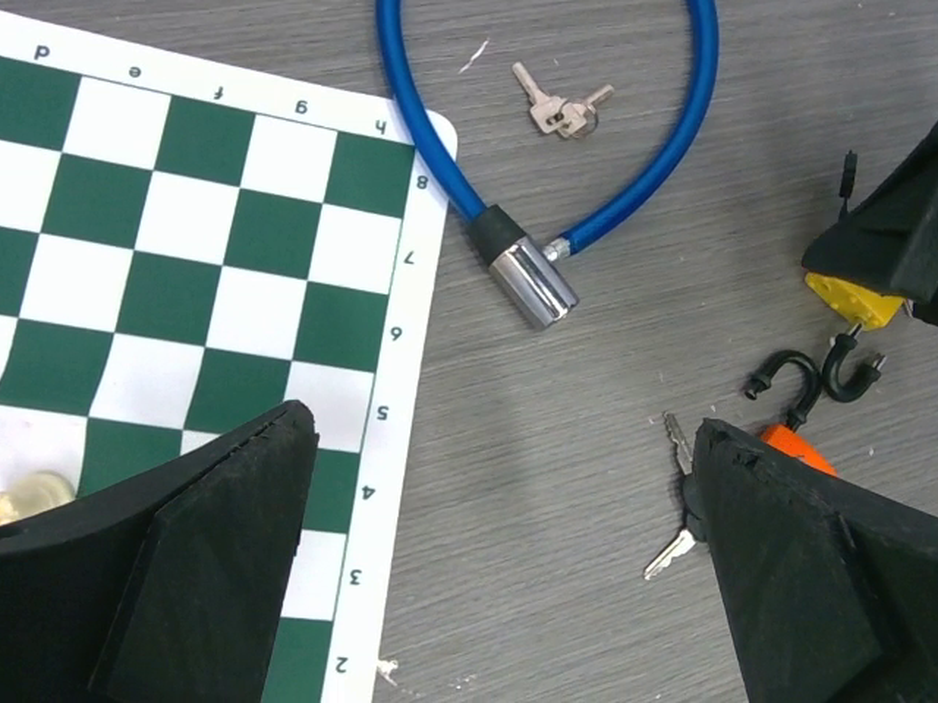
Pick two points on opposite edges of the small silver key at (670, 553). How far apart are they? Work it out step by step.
True span ≈ 3.1 cm
Opposite edges: (645, 579), (691, 534)
Apparent span = √((691 - 645)² + (579 - 534)²) = 64 px
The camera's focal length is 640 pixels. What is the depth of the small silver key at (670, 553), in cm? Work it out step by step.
Distance from the camera = focal length · true span / apparent span = 640 · 3.1 / 64 = 31.0 cm
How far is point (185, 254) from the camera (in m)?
0.28
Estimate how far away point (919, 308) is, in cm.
32.8
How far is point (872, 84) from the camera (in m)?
0.37
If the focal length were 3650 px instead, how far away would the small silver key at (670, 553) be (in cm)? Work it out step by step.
Distance from the camera = focal length · true span / apparent span = 3650 · 3.1 / 64 = 176.8 cm
